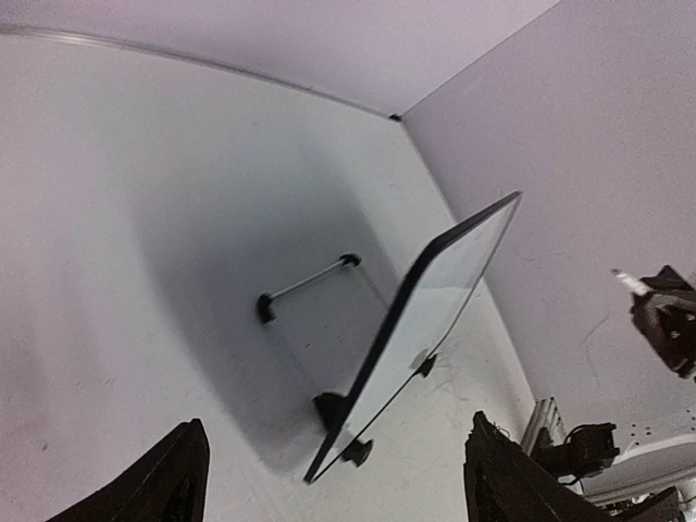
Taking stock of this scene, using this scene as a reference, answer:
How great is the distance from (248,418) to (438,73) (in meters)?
0.754

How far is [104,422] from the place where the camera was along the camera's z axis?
18.8 cm

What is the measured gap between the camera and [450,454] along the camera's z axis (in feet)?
1.337

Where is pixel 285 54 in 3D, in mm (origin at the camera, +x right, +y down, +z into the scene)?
(-82, -310, 516)

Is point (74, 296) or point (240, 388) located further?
point (240, 388)

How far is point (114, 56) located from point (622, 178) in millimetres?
841

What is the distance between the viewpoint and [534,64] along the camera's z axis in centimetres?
64.2

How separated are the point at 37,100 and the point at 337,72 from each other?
496mm

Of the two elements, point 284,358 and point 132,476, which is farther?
point 284,358

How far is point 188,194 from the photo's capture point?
320 mm

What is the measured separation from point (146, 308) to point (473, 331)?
0.524 metres

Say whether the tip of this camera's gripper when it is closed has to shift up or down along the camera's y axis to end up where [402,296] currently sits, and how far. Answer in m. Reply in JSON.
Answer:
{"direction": "up", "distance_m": 0.034}

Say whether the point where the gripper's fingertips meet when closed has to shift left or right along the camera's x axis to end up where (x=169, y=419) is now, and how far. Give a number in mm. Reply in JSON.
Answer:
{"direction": "left", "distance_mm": 117}

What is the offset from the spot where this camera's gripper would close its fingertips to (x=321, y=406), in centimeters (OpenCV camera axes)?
(-1.5, 8.2, 21.4)

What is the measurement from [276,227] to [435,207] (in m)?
0.433

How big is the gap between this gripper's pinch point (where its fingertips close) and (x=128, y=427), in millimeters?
182

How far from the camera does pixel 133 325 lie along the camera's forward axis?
233 millimetres

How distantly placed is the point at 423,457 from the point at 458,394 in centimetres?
13.3

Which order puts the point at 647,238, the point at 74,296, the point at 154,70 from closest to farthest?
the point at 74,296, the point at 154,70, the point at 647,238

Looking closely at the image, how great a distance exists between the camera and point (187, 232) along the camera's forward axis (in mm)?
302

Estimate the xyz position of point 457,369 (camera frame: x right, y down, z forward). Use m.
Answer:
(0.174, 0.168, 0.507)

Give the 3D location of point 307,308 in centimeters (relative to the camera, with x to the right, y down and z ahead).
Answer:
(-3.1, 5.3, 36.1)

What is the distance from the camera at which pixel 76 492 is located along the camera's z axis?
15.2 centimetres

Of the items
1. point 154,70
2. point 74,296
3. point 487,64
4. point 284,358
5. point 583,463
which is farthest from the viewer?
point 487,64

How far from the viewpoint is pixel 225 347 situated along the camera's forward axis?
0.279m

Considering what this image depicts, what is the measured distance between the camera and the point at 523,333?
28.19 inches
